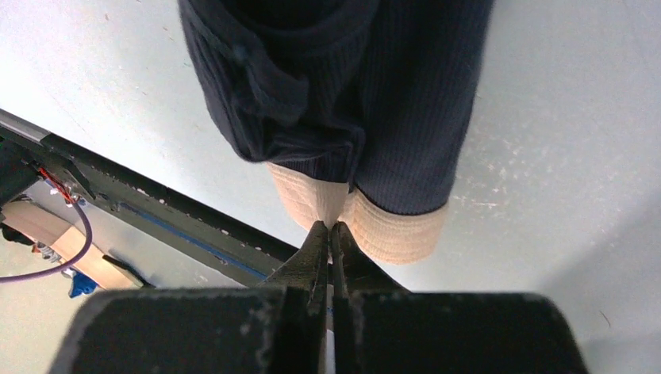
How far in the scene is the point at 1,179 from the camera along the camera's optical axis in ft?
1.278

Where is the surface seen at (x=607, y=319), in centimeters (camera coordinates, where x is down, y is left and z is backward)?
(6.6, -13.7, -16.6)

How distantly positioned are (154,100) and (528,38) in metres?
0.202

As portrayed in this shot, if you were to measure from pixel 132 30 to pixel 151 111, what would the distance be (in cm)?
6.1

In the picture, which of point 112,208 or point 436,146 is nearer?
point 436,146

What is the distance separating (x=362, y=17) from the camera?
8.9 centimetres

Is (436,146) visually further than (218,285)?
No

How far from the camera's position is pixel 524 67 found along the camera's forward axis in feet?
0.334

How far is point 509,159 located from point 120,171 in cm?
35.7

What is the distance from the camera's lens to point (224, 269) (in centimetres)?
39.3

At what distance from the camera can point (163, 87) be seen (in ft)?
0.643

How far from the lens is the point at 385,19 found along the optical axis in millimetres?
99

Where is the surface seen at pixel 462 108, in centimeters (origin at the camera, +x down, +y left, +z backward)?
(-2.5, -4.1, -10.7)

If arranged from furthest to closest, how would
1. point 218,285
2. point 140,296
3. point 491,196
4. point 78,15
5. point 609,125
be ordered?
point 218,285
point 78,15
point 491,196
point 609,125
point 140,296

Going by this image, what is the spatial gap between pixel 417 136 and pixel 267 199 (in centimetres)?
14.6

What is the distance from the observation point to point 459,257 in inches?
7.28

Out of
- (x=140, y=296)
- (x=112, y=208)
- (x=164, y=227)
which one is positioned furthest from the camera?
(x=112, y=208)

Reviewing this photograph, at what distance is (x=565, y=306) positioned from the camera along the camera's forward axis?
17.3 centimetres

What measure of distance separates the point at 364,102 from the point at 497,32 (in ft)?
0.147

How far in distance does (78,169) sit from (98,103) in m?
0.187

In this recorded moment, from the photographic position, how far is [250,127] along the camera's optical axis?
86mm

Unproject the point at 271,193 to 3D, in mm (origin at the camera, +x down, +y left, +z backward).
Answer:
(4, 39, -228)

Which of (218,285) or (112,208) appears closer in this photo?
(112,208)
